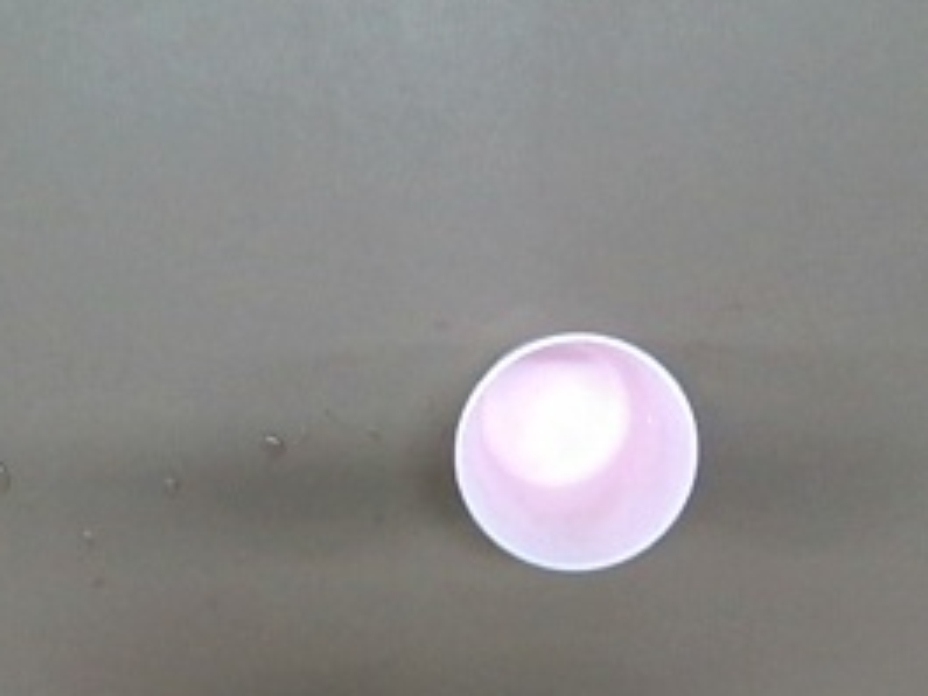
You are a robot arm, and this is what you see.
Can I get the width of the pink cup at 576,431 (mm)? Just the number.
84
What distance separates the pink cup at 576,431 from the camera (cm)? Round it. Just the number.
49
